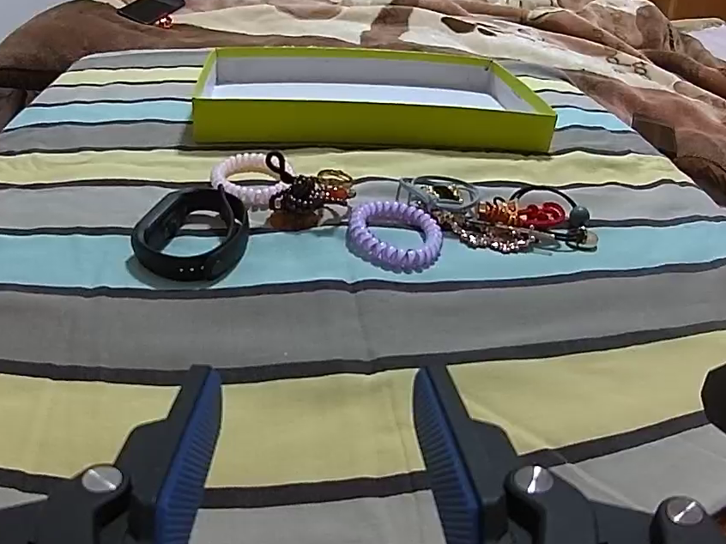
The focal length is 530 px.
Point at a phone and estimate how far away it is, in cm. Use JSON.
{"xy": [157, 7], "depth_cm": 96.6}
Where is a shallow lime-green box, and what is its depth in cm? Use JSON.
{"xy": [400, 80], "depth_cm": 49.6}
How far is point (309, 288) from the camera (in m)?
0.243
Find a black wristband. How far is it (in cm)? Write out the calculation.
Position in the image: (172, 212)
Edges: (131, 233), (248, 233)
Size in pixels = 248 - 131 = 117 px
Physical size: about 5.9 cm
Distance from the camera = focal length * physical size / size in pixels = 530 * 5.9 / 117 = 26.7 cm
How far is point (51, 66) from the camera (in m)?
0.795
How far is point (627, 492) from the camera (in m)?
0.152
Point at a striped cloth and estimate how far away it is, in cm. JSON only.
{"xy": [14, 343], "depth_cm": 20.0}
